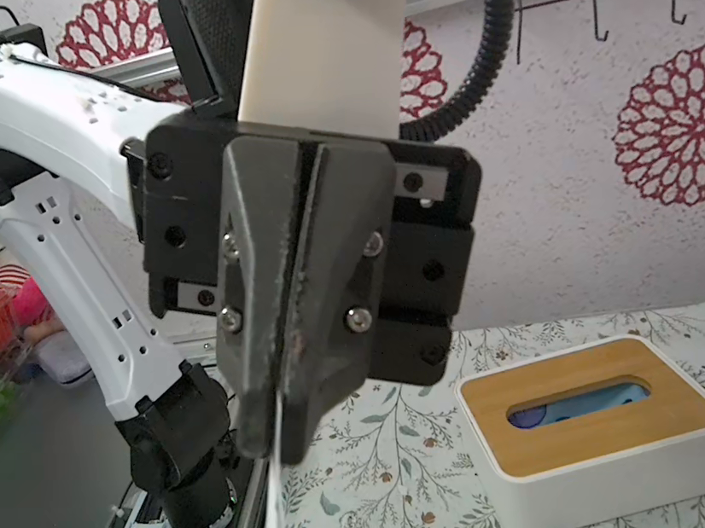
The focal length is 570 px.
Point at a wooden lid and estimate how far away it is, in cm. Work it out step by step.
Pixel: (674, 413)
Edges: (481, 432), (684, 377)
Apparent size = sqrt((684 - 481)**2 + (432 - 377)**2) = 210 px
True size ~ 17.1 cm
Distance = focal length * true size / apparent size = 570 * 17.1 / 210 = 46.4 cm
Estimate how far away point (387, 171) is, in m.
0.150
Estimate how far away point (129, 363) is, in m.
0.461
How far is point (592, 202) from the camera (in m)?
0.684
